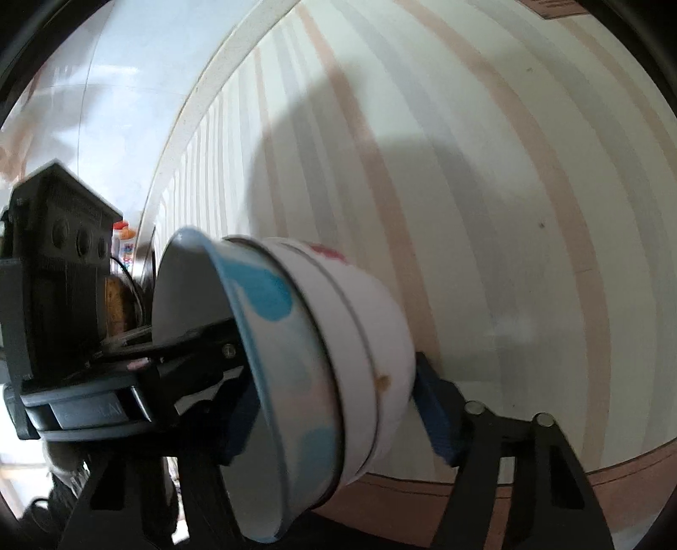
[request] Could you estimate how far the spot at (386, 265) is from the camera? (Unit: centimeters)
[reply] About 12.7 centimeters.
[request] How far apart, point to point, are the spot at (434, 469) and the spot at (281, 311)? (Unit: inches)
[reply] It comes to 4.9 inches.
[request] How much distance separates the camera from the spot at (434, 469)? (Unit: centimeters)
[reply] 11.1 centimeters or so.
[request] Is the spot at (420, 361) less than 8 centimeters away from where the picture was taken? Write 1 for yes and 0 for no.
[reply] 0
